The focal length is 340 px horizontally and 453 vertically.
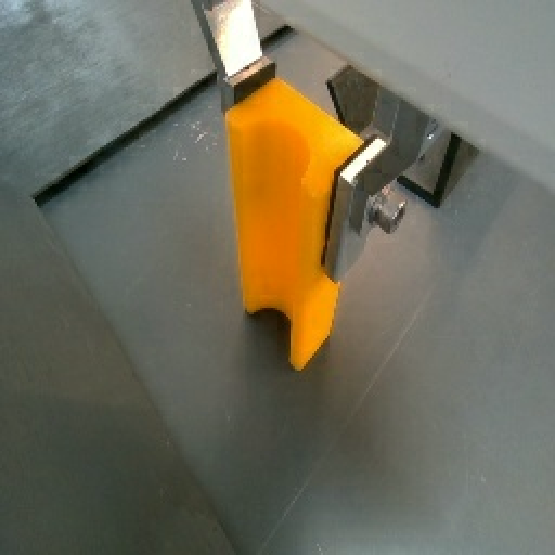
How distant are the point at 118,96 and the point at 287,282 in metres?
0.214

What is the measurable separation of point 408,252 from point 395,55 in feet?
0.573

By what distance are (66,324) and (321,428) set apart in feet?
0.465

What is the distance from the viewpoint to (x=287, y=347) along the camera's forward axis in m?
0.197

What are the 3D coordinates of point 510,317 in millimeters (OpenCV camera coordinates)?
(141, 17, 198)

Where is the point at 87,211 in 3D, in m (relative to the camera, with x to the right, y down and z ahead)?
(-0.141, -0.040, 0.260)

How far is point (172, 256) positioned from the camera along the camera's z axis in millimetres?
234

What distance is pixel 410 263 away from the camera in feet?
0.726

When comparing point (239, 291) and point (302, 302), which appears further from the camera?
point (239, 291)

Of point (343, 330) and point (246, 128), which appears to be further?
point (343, 330)

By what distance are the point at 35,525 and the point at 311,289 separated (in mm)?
112

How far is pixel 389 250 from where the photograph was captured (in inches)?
8.94

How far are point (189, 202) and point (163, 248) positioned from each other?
0.120 feet

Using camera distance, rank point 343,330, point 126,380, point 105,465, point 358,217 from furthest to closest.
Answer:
point 343,330
point 126,380
point 105,465
point 358,217

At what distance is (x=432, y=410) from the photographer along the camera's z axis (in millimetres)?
175

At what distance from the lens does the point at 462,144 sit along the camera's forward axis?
21.5 centimetres

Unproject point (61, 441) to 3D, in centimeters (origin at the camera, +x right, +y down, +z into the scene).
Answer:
(-8.2, 4.8, 13.2)

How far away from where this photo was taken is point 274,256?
0.562ft

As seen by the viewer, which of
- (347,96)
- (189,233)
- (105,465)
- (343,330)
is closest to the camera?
(105,465)

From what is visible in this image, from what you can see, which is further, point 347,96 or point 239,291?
point 347,96

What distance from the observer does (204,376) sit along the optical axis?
0.191 metres

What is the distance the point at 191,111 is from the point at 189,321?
177mm

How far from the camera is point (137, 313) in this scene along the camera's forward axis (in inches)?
8.41
